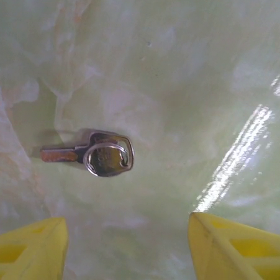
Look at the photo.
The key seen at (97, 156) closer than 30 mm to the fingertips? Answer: no
